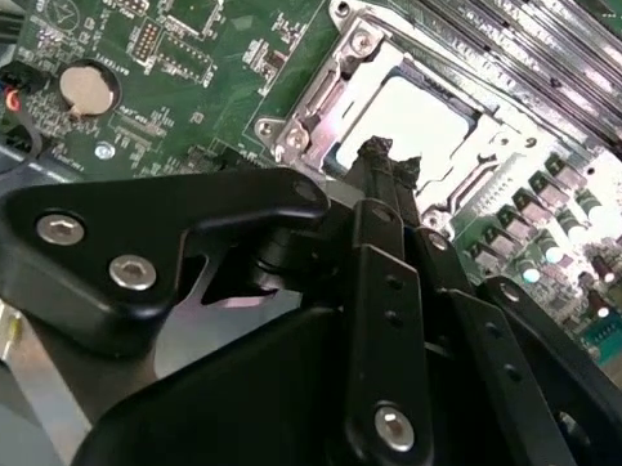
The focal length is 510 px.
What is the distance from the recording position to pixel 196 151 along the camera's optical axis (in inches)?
8.53

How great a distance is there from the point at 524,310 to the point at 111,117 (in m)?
0.175

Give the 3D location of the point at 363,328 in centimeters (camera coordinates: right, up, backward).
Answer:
(0.8, -1.4, -7.7)

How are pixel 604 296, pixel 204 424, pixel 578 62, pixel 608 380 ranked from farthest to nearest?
1. pixel 604 296
2. pixel 578 62
3. pixel 608 380
4. pixel 204 424

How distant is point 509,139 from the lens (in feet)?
0.650

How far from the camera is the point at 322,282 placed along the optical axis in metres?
0.108

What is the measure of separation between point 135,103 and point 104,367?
0.516 feet

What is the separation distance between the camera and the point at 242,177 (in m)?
0.107

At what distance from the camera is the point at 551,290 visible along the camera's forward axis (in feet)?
0.813

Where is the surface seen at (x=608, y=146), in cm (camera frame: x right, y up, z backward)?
(12.1, 3.5, -19.9)

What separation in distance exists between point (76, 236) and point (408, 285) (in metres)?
0.055

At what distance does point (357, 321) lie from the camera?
0.079m

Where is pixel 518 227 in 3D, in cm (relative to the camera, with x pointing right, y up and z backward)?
(9.2, 0.3, -22.2)

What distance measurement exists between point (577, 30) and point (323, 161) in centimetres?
10.7

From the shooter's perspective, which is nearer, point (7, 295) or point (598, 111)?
point (7, 295)

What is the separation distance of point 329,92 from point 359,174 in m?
0.058

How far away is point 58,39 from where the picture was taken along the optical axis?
19.4cm

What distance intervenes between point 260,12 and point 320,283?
12.0cm

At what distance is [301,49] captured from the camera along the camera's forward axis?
7.50 inches

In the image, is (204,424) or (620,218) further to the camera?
(620,218)

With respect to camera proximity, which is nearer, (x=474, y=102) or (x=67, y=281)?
(x=67, y=281)

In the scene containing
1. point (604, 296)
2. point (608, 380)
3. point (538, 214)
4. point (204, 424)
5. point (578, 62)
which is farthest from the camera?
point (604, 296)

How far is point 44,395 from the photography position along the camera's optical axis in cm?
7.2
